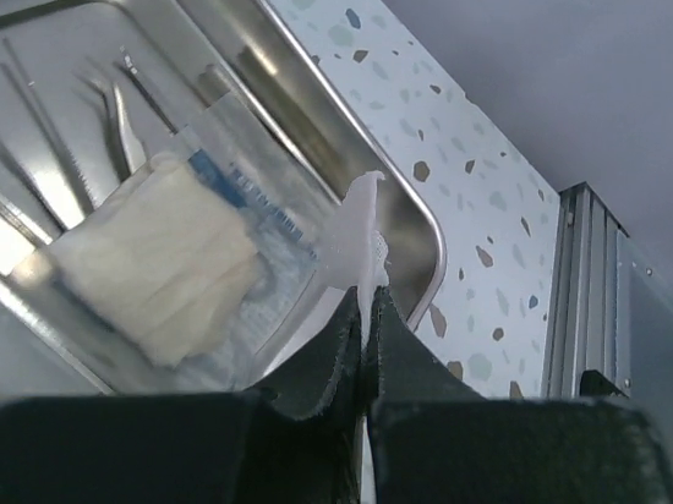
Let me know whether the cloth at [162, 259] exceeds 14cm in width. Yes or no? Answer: no
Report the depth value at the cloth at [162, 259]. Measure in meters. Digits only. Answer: 0.176
